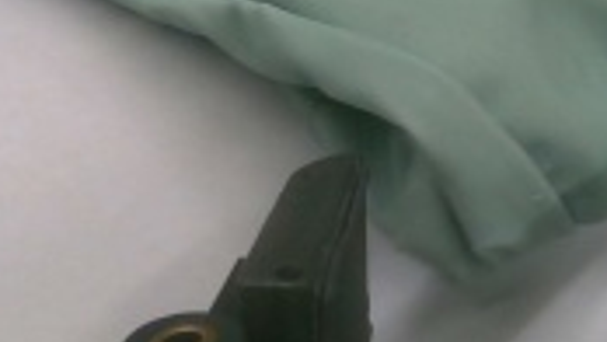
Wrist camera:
Query: Identify the one closer to the camera: the surface at <144, 197> or the surface at <525, 204>.
[a] the surface at <144, 197>
[b] the surface at <525, 204>
Result: b
Query: Find which of the surface at <106, 5> and the surface at <186, 270> lies farther from the camera.
[a] the surface at <106, 5>
[b] the surface at <186, 270>
Result: a
Query: Would you say the surface at <448, 242> lies more than 19 centimetres from where the camera is?
[a] No
[b] Yes
Result: a
